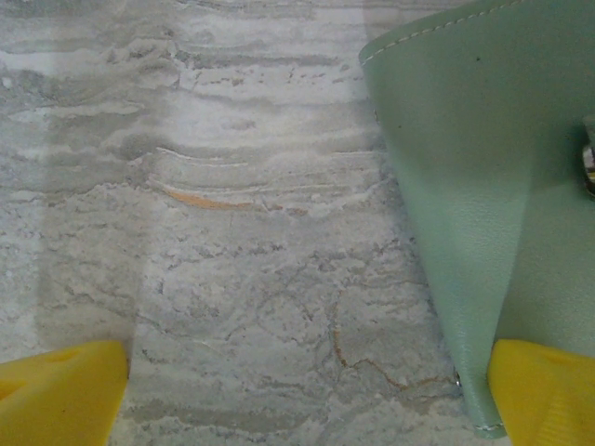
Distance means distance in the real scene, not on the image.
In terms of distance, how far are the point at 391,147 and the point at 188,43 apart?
0.063 meters

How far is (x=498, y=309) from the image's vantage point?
0.286ft

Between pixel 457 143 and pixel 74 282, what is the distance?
0.102 metres

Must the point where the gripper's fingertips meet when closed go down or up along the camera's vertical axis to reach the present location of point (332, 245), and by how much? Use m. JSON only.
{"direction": "up", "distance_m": 0.029}

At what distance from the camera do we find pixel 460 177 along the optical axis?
3.33 inches

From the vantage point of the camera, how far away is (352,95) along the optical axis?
0.335ft

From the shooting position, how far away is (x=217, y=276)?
97 millimetres

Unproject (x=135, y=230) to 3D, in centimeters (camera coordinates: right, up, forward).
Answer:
(-4.4, -0.2, 9.7)

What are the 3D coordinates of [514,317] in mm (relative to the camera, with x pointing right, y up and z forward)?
(51, -23, 87)

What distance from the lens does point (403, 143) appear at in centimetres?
8.8

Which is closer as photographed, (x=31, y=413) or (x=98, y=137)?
(x=31, y=413)

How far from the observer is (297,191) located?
0.100 meters

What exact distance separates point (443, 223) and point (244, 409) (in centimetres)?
7.0

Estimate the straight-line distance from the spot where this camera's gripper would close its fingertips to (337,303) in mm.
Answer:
17

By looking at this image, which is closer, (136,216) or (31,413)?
(31,413)

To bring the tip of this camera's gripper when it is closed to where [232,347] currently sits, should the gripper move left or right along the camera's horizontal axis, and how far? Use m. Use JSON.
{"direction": "left", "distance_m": 0.020}

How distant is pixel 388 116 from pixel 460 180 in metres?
0.023

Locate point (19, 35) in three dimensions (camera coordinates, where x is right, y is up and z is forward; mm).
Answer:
(-75, 50, 97)

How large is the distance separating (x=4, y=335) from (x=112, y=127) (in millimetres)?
61

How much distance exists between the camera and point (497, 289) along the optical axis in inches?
3.41

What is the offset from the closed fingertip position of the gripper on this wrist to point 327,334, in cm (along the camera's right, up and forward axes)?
(0.6, 0.5, 0.6)

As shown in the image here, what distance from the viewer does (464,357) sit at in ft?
0.294

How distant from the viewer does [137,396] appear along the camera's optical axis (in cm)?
9.5
